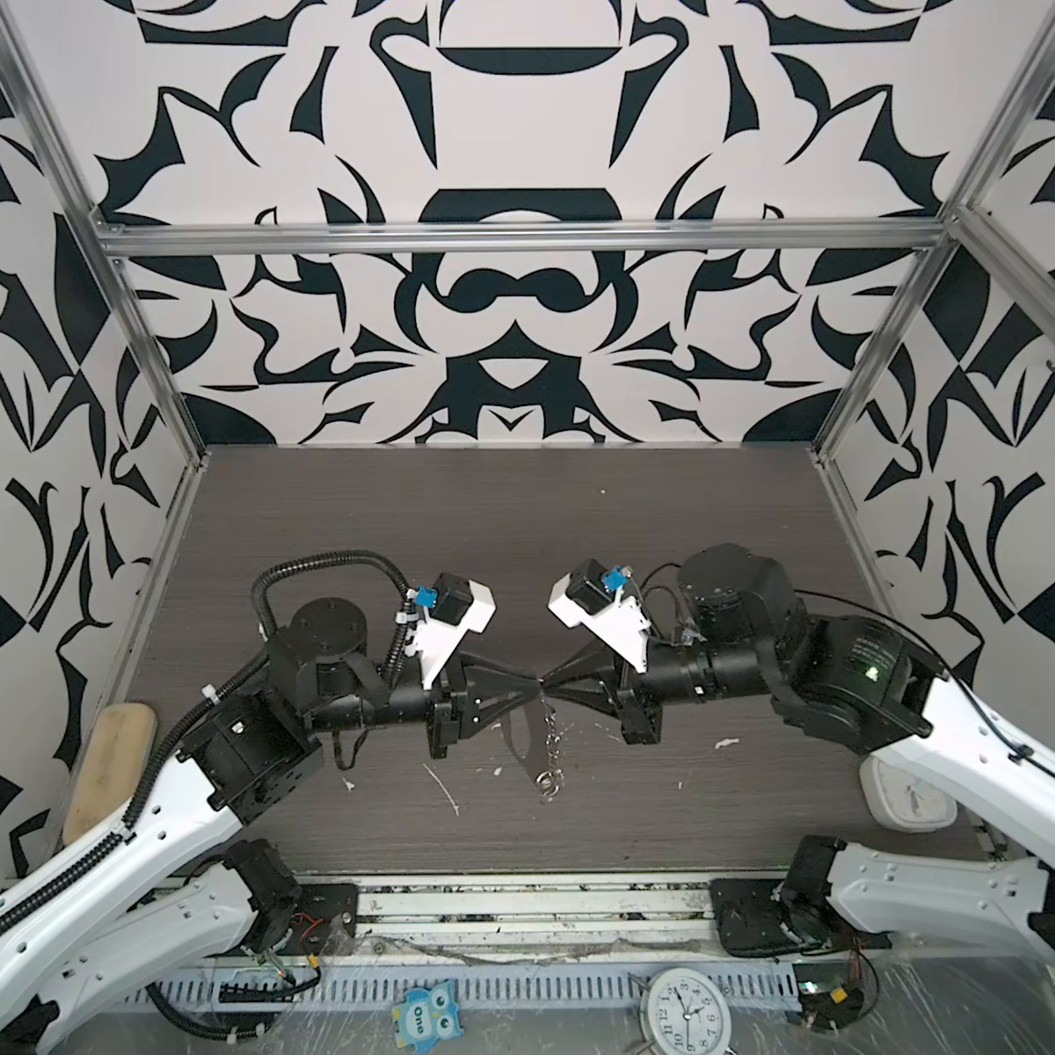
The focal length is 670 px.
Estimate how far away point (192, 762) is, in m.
0.488
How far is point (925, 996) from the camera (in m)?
0.704
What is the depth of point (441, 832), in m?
0.815
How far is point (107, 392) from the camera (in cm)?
101.8
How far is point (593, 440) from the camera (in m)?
1.279
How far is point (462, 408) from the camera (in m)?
1.215
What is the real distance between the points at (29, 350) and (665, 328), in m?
0.911
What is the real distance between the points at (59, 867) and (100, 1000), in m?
0.150
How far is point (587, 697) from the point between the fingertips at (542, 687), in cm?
4.3
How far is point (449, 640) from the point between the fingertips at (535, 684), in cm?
11.1
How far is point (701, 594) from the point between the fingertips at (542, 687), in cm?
19.4
